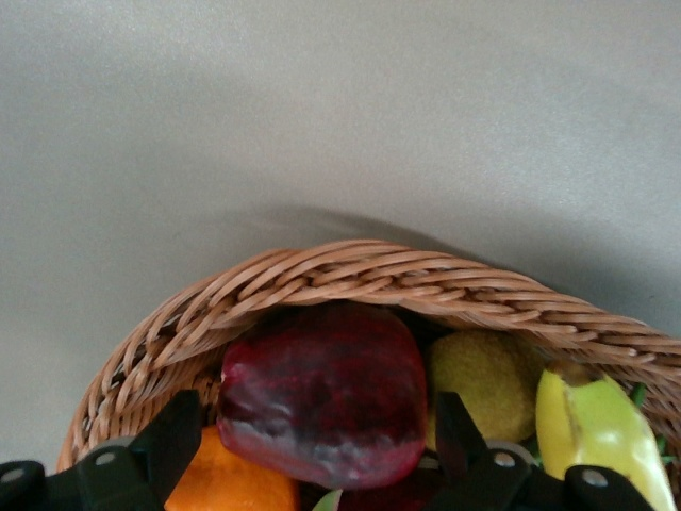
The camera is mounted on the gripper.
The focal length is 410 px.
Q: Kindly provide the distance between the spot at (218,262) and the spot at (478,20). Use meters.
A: Straight line: 0.157m.
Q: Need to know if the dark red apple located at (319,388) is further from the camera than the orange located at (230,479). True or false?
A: False.
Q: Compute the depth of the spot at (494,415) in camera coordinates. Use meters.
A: It's roughly 0.153m from the lens.
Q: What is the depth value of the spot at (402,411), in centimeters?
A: Roughly 13.5cm.
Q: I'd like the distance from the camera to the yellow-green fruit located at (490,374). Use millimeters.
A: Depth: 154mm.
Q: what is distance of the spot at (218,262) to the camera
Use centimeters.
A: It's about 20.0cm away.
